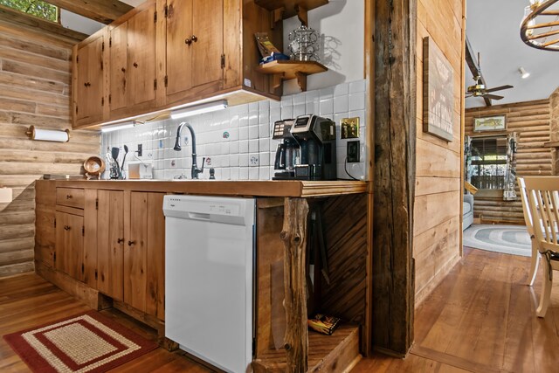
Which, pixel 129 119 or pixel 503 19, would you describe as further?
pixel 503 19

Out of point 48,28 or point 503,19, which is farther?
point 503,19

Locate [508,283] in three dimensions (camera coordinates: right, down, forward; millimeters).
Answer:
(2082, 881, 2881)

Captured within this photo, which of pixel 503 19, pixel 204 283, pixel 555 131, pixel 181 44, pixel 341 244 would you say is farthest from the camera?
pixel 555 131

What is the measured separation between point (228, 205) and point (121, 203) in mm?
1076

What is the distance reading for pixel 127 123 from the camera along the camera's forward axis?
10.3 feet

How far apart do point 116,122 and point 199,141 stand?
1.10m

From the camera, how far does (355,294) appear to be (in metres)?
1.80

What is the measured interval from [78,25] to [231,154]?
2533 millimetres

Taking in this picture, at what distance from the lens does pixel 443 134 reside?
9.09 feet

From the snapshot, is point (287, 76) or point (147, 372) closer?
point (147, 372)

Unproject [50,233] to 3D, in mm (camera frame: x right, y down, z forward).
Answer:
(-2139, 440, 2959)

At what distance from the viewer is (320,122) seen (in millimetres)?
1765

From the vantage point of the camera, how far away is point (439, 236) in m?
2.88

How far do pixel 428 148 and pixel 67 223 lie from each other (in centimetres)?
302

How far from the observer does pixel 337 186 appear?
1.48 meters

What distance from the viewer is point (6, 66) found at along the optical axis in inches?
121

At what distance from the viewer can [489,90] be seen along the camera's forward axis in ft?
17.7

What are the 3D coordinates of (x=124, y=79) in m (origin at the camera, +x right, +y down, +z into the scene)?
(-1.39, -0.95, 2.84)

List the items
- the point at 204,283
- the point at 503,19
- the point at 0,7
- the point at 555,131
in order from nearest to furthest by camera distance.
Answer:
1. the point at 204,283
2. the point at 0,7
3. the point at 503,19
4. the point at 555,131

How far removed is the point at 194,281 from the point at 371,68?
148 centimetres

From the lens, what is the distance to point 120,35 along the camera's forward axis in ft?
9.39

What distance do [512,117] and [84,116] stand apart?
8756 mm
